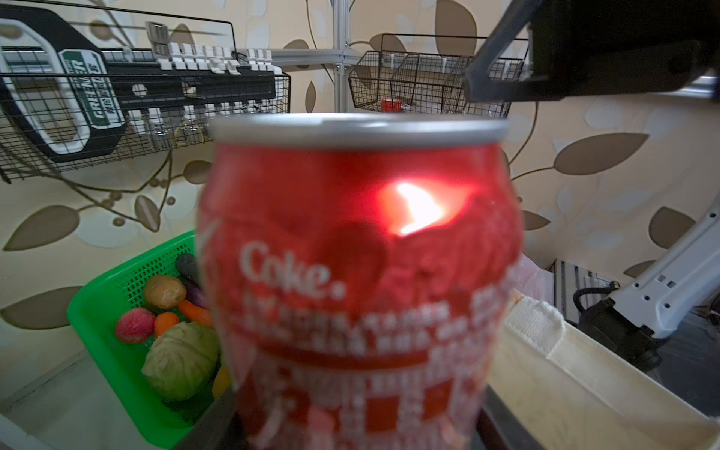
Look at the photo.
If this photo were printed as a transparency, would the green basket at <111, 294> appear on the left or right when viewed face-down?
Answer:
right
To drop the green basket at <111, 294> out of the shot soonest, which way should the camera pan, right or left?
Answer:
right
